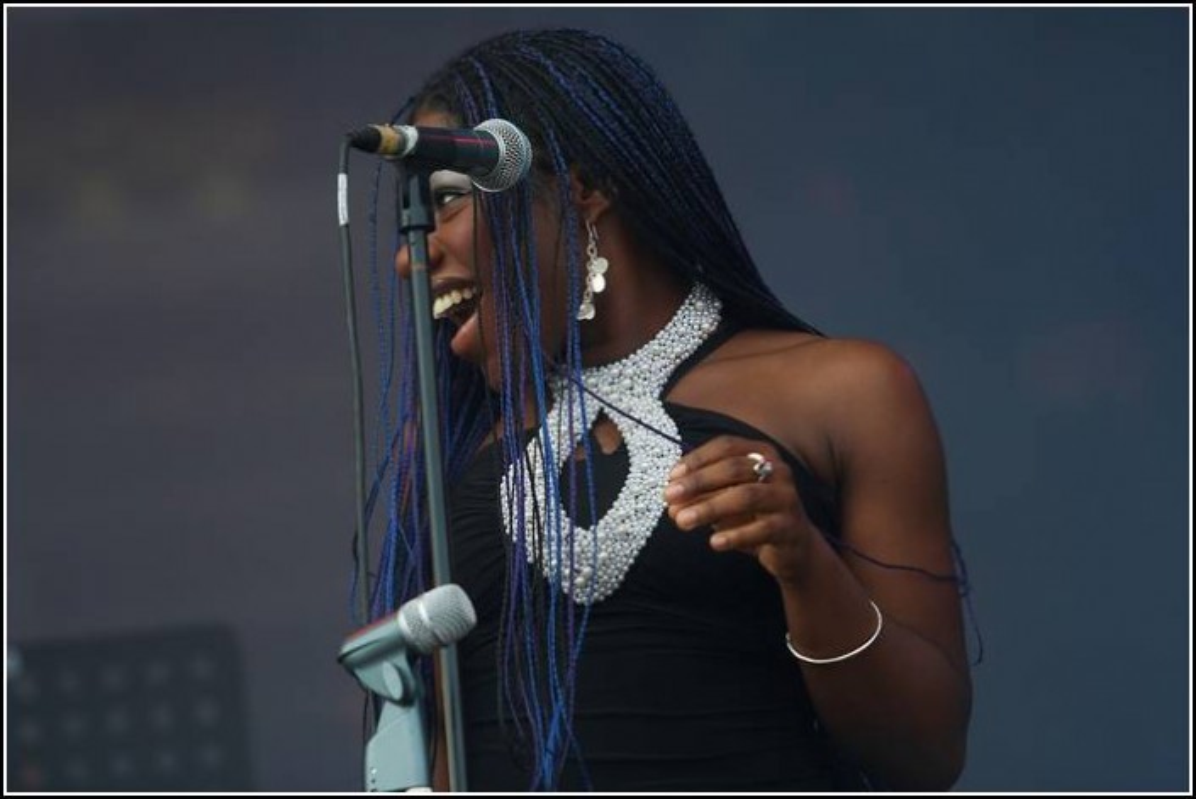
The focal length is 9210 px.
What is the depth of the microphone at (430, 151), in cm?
572.2
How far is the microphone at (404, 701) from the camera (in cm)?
563.8
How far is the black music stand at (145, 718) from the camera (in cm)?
718.0
